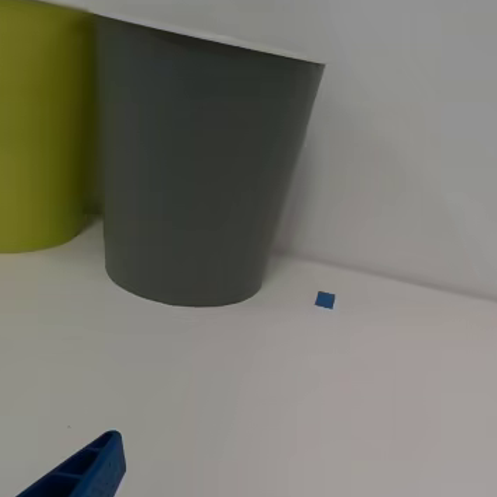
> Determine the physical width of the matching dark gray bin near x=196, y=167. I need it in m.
about 0.162 metres
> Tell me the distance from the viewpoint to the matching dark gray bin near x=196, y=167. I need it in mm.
about 440 millimetres
